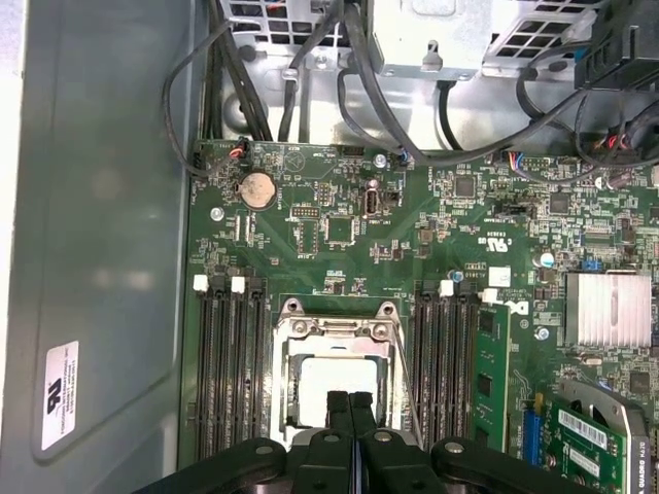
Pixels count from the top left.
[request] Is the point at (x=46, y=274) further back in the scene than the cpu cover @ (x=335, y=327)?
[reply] no
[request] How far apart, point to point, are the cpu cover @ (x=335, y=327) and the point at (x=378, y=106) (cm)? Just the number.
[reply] 12.1
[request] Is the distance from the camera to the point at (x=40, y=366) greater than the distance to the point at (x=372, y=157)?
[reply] no
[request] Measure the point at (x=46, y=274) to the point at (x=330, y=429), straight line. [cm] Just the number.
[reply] 9.2
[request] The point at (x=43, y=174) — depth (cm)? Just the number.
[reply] 10.4
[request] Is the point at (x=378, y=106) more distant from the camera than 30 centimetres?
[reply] no
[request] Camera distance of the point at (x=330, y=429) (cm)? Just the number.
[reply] 11.8
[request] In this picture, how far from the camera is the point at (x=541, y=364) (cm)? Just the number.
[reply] 24.2
